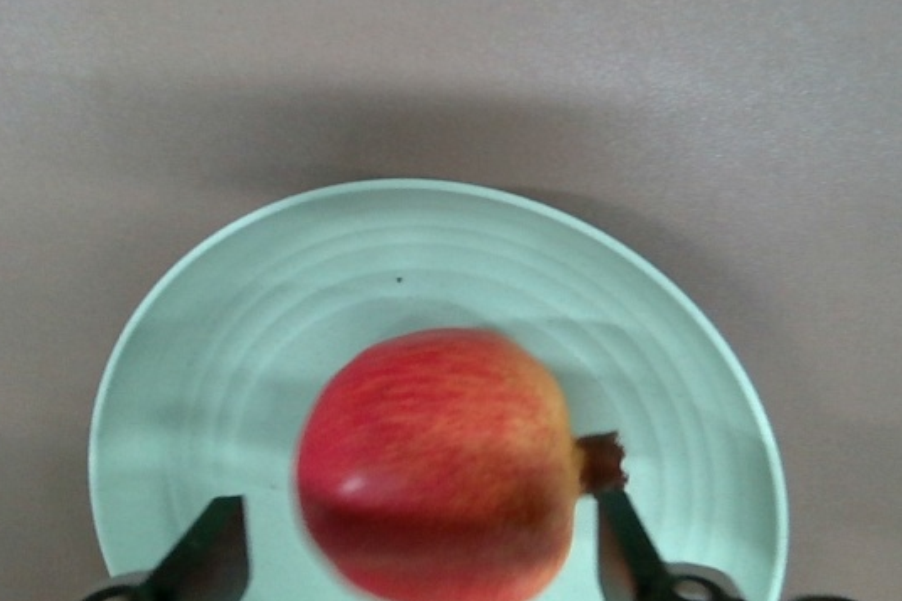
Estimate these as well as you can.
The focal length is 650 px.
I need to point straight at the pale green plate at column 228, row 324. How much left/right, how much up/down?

Jog 6.8 cm left and 4.3 cm up.

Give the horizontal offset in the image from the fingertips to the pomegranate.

Close to 0.4 cm right.

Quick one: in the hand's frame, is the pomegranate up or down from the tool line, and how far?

2.1 cm up relative to the gripper axis.

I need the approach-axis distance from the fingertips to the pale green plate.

Close to 5.8 cm.

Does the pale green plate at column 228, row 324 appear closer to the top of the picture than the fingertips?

Yes.

